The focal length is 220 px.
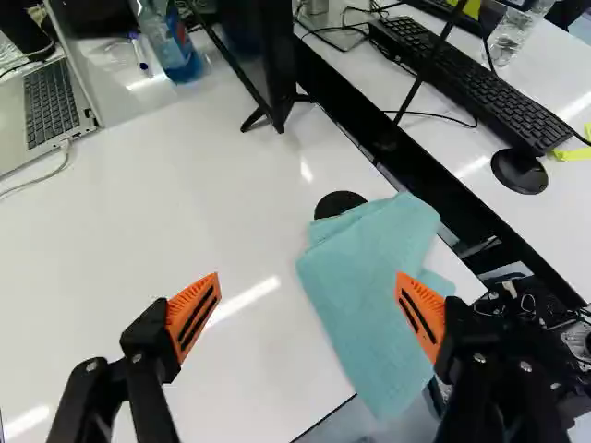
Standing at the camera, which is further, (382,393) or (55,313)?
(55,313)

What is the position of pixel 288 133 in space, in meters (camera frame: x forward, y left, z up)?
(0.398, 0.029, 0.175)

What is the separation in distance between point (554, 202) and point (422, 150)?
0.21 metres

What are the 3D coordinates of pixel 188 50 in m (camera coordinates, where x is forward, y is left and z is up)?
(0.434, 0.232, 0.359)

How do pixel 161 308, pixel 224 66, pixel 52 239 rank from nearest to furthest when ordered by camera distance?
pixel 161 308 < pixel 52 239 < pixel 224 66

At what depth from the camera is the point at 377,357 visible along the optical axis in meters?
0.25

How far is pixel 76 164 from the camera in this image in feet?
1.24

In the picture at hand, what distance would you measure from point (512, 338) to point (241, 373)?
94.8cm

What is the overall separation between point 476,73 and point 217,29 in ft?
1.58

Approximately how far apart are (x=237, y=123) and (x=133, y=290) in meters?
0.32

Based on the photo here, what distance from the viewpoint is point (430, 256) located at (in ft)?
0.99

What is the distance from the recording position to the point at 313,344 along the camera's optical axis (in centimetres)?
26.2

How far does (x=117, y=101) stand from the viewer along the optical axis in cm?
44.2

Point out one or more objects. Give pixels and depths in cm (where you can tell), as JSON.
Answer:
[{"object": "black round hole cover", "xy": [339, 204], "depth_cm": 33.7}, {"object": "keyboard", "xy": [463, 78], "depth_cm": 40.0}, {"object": "laptop", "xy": [46, 111]}, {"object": "light green-blue towel", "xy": [364, 294], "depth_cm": 26.8}, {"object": "monitor", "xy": [259, 55], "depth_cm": 26.3}, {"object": "blue spray bottle", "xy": [172, 42], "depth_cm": 39.8}]

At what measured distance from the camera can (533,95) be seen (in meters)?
0.42

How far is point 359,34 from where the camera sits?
19.38 inches

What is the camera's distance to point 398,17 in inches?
19.70
